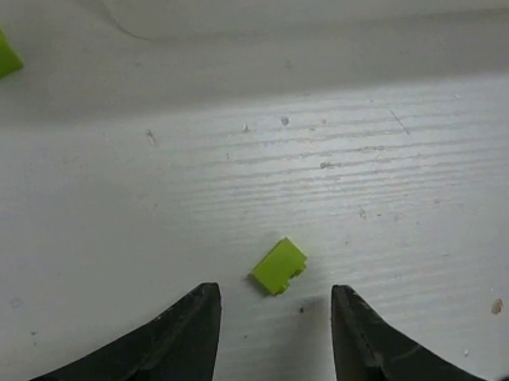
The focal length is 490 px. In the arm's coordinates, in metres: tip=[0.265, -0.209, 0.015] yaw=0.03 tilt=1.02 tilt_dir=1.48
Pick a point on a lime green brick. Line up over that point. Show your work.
Lime green brick: at (285, 262)
Going straight down, the gripper lands at: (280, 295)
Gap right in the picture ≈ 0.001 m
Gap up in the picture ≈ 0.010 m
Picture right, in the arm's axes = (cos(yaw), sin(yaw)) = (cos(0.03), sin(0.03)) = (1.000, 0.030)
Picture up, in the arm's axes = (-sin(yaw), cos(yaw)) = (-0.030, 1.000)
Move = gap right · picture right + gap up · picture up = 0.001 · (1.000, 0.030) + 0.010 · (-0.030, 1.000) = (0.001, 0.010) m
Goal = tip + move = (0.265, -0.209) + (0.001, 0.010) = (0.266, -0.199) m
Distance to move = √(0.001² + 0.010²) = 0.010 m
Lined up to begin with (within 0.02 m)? 0.010 < 0.02, so yes
